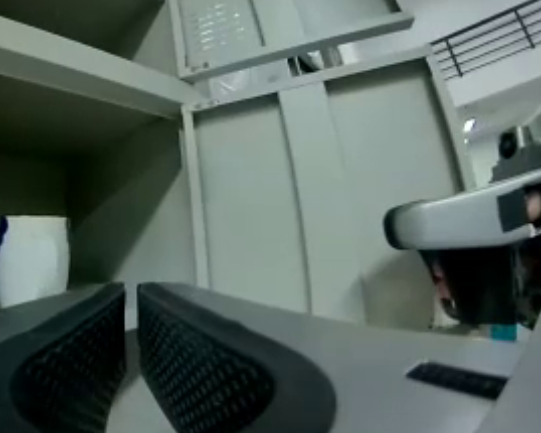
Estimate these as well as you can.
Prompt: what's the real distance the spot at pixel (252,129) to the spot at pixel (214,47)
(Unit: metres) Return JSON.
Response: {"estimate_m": 0.114}

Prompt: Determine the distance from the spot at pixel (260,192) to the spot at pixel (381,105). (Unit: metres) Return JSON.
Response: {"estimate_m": 0.144}

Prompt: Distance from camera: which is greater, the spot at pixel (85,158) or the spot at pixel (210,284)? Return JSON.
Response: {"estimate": "spot at pixel (85,158)"}

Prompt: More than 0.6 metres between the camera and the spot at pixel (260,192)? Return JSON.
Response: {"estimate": false}

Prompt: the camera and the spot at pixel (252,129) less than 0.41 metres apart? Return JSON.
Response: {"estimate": true}

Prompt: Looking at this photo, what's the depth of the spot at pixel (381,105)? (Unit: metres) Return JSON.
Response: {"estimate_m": 0.301}

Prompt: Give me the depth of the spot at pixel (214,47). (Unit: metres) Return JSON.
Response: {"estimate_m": 0.317}

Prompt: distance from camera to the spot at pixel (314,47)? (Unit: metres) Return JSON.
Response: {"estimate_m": 0.296}

